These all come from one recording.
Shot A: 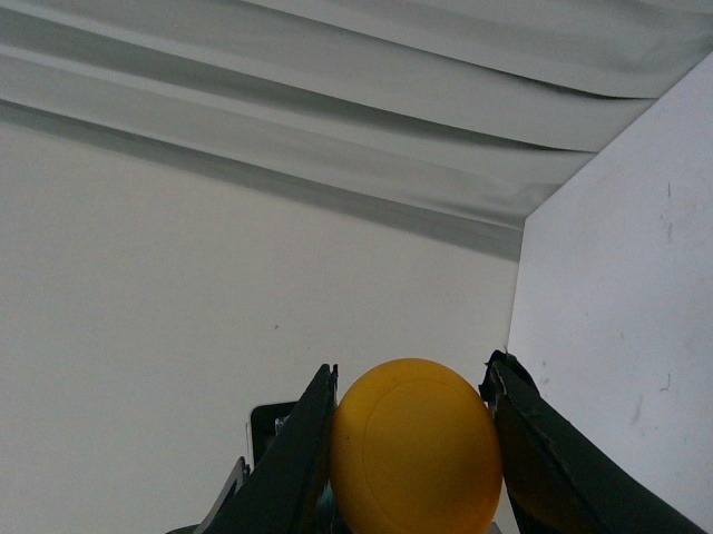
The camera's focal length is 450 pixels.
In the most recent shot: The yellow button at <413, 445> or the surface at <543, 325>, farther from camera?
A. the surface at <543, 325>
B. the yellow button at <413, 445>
A. the surface at <543, 325>

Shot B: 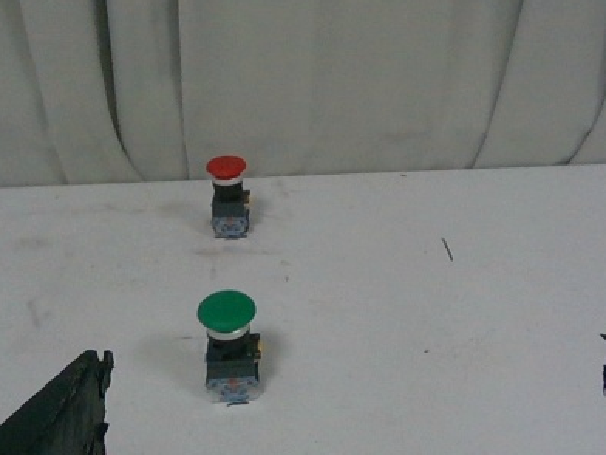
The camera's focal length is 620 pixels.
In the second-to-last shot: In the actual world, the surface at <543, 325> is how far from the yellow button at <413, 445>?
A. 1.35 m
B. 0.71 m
B. 0.71 m

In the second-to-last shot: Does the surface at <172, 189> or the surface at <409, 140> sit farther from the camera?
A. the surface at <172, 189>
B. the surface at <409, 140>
A. the surface at <172, 189>

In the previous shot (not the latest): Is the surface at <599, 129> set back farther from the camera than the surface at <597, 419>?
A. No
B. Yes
B. Yes

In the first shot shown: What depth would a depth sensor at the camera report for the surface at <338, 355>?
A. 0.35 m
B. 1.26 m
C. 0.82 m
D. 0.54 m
C. 0.82 m

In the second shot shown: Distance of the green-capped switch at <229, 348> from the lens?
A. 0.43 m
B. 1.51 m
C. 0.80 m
A. 0.43 m

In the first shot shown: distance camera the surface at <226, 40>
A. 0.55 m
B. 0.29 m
A. 0.55 m

